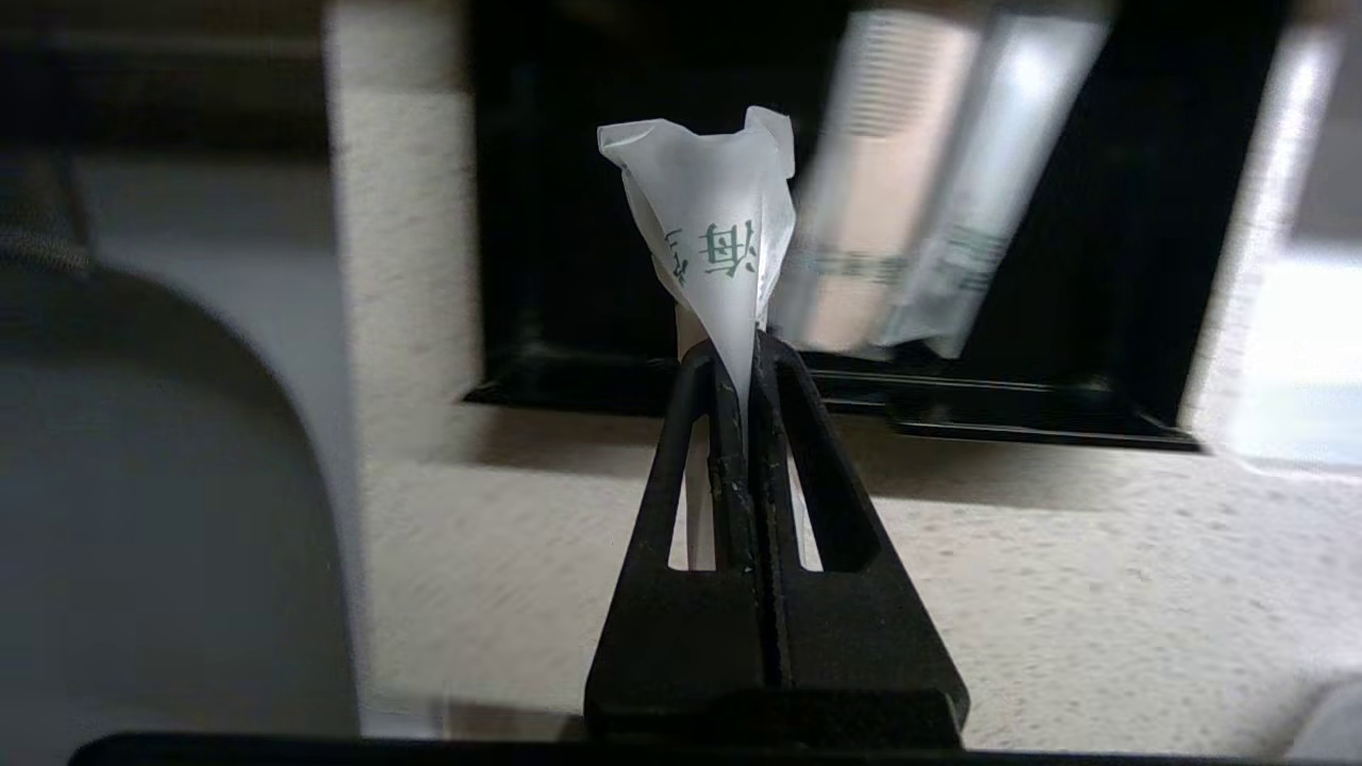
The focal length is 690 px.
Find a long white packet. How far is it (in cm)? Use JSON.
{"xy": [1043, 44], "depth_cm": 18.2}
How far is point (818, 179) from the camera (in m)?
0.20
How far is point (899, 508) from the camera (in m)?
0.25
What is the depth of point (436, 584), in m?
0.27
